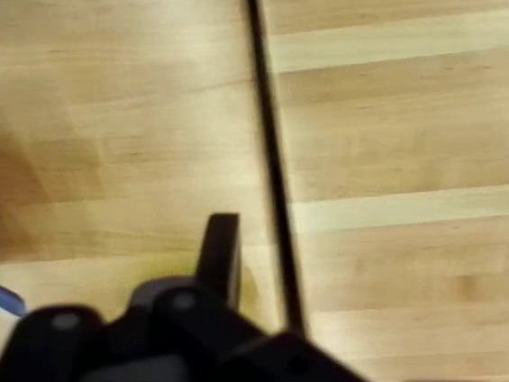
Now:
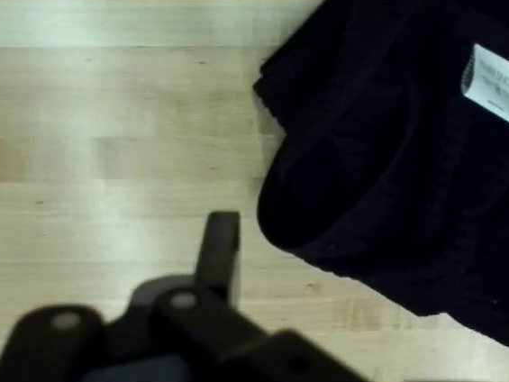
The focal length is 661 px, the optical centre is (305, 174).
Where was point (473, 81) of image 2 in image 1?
out of view
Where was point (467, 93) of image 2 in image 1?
out of view
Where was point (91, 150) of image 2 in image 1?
[454, 284]
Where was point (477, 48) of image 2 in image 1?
out of view
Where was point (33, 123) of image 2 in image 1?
[414, 270]
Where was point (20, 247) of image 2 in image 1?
[399, 347]
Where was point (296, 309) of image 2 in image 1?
out of view
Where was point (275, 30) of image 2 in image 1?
out of view
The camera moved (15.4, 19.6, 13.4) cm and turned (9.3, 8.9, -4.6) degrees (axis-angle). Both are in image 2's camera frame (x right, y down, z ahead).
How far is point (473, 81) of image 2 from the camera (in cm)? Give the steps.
Same point in image 1: out of view, so can't triangulate
Estimated depth ≈ 31.6 cm
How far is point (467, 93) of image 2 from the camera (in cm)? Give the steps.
Same point in image 1: out of view, so can't triangulate
Estimated depth ≈ 31.6 cm
